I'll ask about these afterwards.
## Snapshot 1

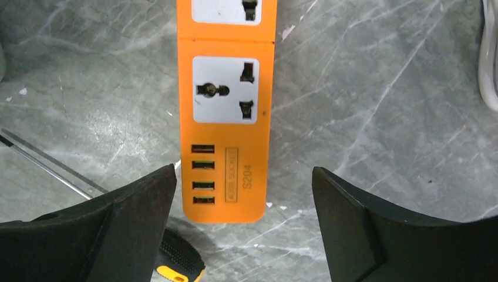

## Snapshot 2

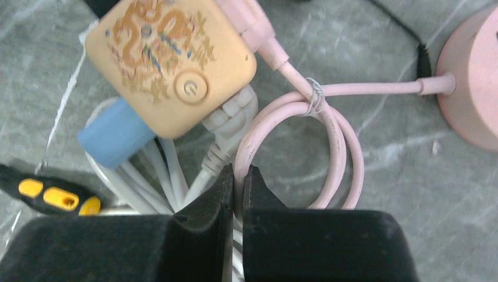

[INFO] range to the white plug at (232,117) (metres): 0.126
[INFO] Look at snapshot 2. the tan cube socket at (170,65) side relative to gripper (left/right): left
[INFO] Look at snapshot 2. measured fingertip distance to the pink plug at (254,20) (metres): 0.081
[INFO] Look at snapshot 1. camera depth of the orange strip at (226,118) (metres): 0.135
